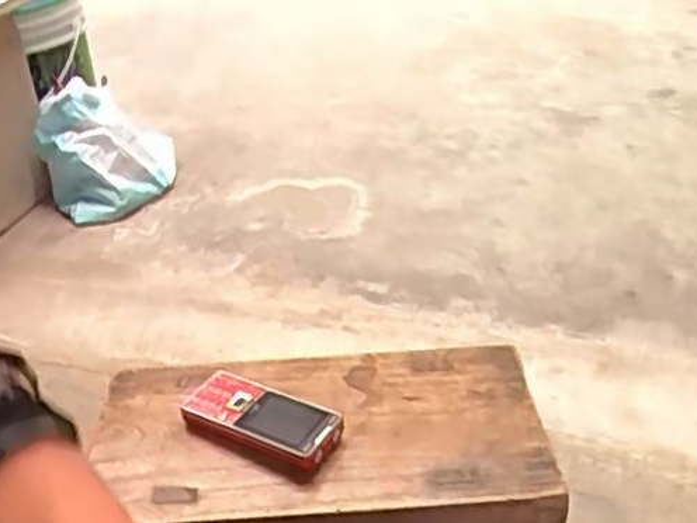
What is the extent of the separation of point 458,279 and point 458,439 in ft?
2.841

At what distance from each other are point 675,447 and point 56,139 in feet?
4.203

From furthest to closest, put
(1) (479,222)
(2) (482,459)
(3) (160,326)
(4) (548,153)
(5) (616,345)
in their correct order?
(4) (548,153)
(1) (479,222)
(3) (160,326)
(5) (616,345)
(2) (482,459)

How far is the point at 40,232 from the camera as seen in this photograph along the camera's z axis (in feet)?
5.441

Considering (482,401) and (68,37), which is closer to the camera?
(482,401)

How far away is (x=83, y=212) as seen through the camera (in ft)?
5.518

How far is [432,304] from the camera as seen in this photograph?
1.404 metres

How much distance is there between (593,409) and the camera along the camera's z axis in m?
1.110

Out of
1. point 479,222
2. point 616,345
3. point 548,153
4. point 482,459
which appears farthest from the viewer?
point 548,153

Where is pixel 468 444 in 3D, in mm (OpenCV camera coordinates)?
(92, 140, 624)

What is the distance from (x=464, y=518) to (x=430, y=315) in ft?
2.627

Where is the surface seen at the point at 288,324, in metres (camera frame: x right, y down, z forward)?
(-0.101, 0.105, 1.357)

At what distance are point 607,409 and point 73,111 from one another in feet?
3.902

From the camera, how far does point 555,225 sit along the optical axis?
5.063 feet

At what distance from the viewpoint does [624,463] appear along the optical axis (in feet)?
3.369

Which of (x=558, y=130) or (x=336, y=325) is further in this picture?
(x=558, y=130)

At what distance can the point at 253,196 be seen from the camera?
1.742m

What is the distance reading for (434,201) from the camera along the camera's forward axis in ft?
5.649

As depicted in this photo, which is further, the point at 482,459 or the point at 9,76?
the point at 9,76

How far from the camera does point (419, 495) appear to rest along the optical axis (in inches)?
23.23

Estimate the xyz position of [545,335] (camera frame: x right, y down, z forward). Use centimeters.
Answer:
(31.3, 11.7, 130.1)

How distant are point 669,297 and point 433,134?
784 mm

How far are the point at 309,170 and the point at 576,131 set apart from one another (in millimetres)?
638
